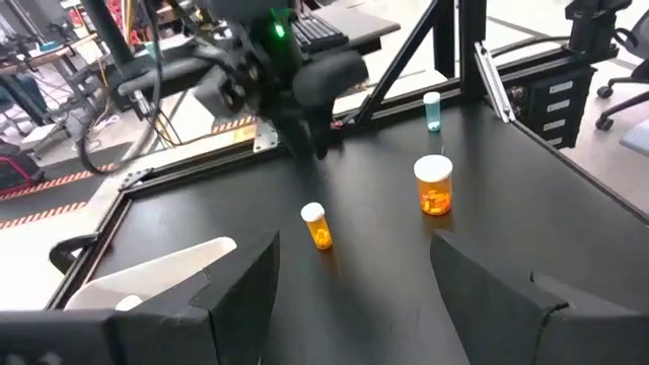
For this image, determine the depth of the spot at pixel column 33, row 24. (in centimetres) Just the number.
333.0

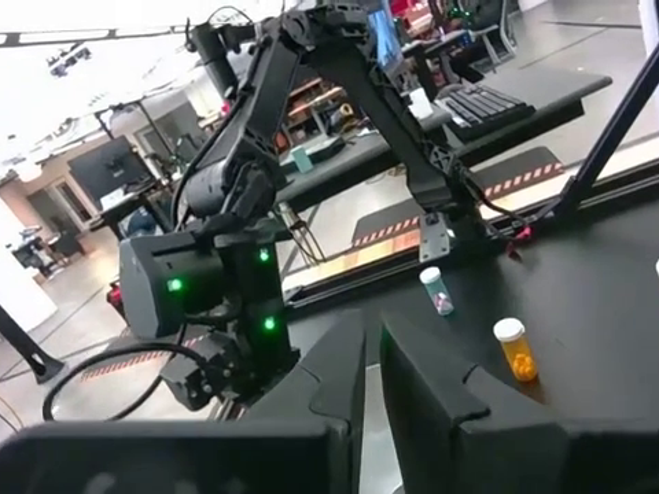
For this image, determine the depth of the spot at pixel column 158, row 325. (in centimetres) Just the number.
31.7

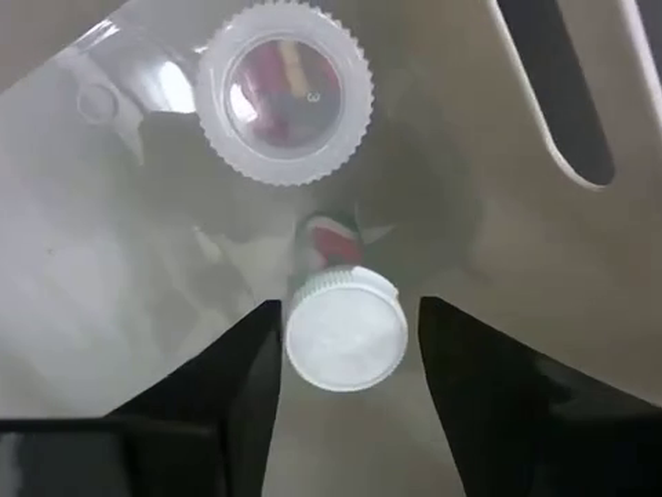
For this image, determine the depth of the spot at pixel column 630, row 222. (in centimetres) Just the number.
8.0

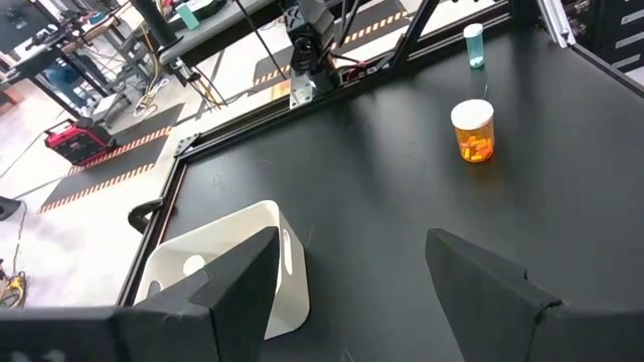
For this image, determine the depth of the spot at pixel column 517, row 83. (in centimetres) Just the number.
47.4

